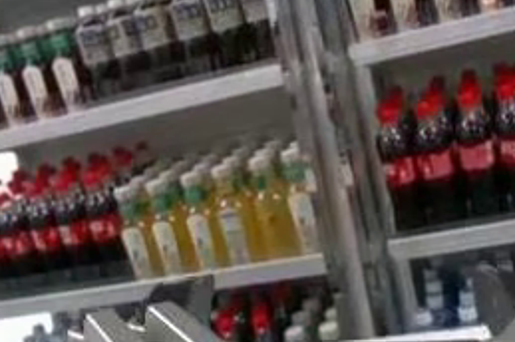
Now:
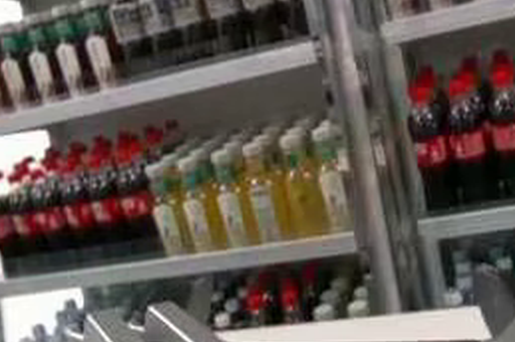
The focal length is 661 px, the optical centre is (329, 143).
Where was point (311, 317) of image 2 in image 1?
[282, 339]
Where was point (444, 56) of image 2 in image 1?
[412, 77]
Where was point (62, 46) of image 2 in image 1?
[28, 69]
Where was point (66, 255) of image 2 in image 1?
[33, 280]
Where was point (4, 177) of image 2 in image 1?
out of view
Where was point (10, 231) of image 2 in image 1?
out of view
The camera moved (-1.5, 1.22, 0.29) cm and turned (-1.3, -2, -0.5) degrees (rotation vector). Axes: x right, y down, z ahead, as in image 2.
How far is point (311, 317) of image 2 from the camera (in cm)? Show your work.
Match in image 1: (282, 339)
Lens distortion: small
Corrected for the turn = (282, 339) rotated by (1.3, 2, 0.5) degrees = (304, 322)
Disparity in x = 304 - 311 = -7 px, too small to triangulate
Depth: about 129.7 cm
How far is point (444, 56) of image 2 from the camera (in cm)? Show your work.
Match in image 1: (412, 77)
Lens distortion: small
Corrected for the turn = (412, 77) rotated by (1.3, 2, 0.5) degrees = (436, 62)
Disparity in x = 436 - 444 = -8 px, too small to triangulate
Depth: about 142.7 cm
